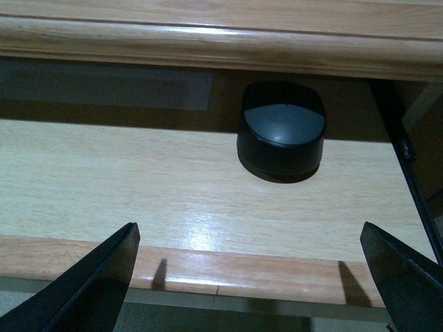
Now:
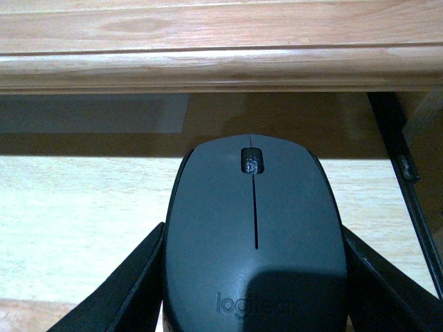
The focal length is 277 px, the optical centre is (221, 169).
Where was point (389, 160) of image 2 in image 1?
[390, 143]
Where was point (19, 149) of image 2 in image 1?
[50, 117]
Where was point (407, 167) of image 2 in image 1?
[406, 148]
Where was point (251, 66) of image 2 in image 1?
[293, 47]
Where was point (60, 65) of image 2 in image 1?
[123, 33]
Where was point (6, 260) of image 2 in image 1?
[49, 212]
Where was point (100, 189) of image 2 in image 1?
[134, 155]
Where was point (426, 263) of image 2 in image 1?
[422, 225]
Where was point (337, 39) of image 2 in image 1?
[365, 31]
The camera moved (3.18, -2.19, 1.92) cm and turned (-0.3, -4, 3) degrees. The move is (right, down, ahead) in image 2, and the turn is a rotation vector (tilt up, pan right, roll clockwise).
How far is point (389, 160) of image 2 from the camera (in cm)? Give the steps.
Same point in image 1: (390, 143)
Lens distortion: small
Corrected for the turn = (390, 143) rotated by (0.3, 4, -3) degrees = (416, 131)
Disparity in y = 131 - 160 = -29 px
Pixels from centre = 131 - 169 = -38 px
Depth = (focal length * move down - pixels from centre * move ahead) / disparity = (277 * (-2.19) - (-38) * 1.92) / (-29) = (-606.63 - (-72.96)) / (-29) = -533.67 / (-29) = 18.4 cm
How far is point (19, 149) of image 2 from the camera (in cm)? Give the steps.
Same point in image 1: (50, 117)
Lens distortion: small
Corrected for the turn = (50, 117) rotated by (0.3, 4, -3) degrees = (73, 126)
Disparity in x = 73 - 19 = 54 px
Pixels from centre = 73 - 221 = -148 px
Depth = (focal length * move right - pixels from centre * move ahead) / disparity = (277 * 3.18 - (-148) * 1.92) / 54 = (880.86 - (-284.16)) / 54 = 1165.02 / 54 = 21.6 cm
